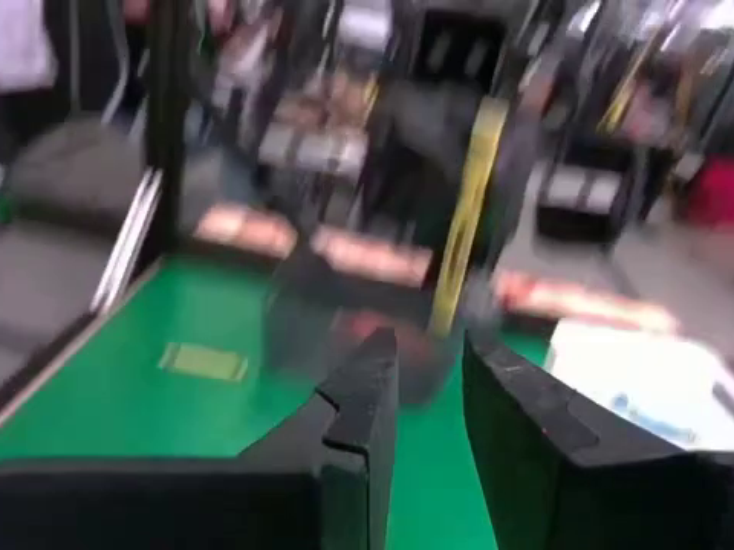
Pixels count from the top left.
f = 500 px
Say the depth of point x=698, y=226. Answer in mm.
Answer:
about 4296 mm
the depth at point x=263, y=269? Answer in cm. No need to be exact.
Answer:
about 65 cm
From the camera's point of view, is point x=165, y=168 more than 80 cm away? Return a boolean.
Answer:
false
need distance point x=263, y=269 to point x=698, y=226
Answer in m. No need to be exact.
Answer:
about 4.82 m
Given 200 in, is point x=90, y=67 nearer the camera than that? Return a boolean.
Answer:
true
